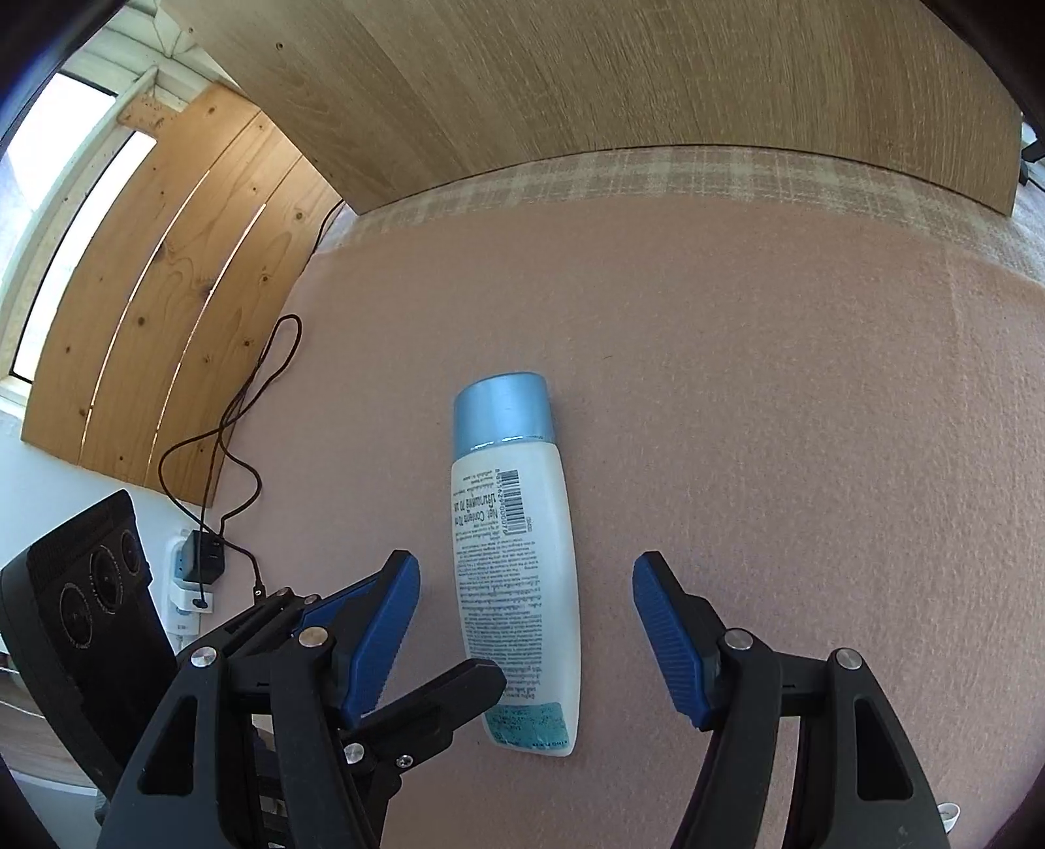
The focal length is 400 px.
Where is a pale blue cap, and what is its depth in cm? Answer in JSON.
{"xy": [503, 412], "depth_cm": 14.7}
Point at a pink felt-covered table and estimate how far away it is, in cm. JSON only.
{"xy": [784, 425], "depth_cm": 12.0}
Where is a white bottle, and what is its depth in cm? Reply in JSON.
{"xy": [516, 588], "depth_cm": 12.9}
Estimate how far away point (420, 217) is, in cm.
28.2
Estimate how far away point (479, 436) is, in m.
0.148
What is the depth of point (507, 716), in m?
0.120
